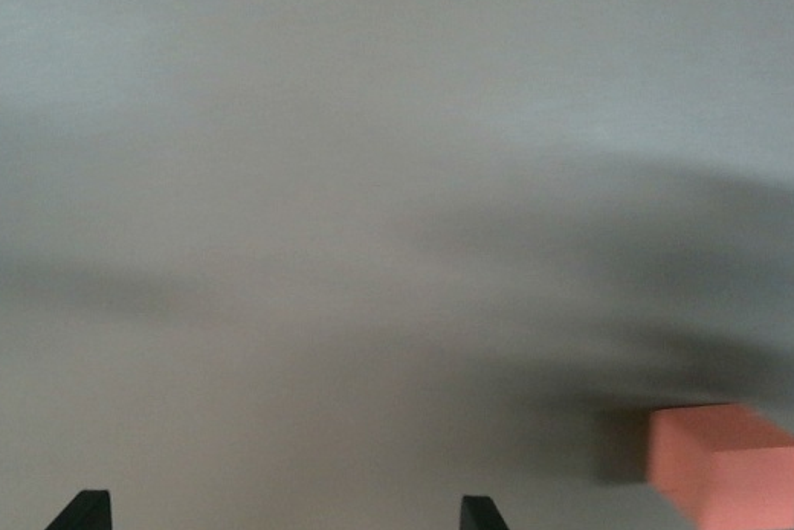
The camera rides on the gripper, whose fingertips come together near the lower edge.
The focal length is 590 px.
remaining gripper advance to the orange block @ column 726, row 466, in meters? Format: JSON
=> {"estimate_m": 0.183}
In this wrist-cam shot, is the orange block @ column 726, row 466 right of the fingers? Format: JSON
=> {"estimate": true}
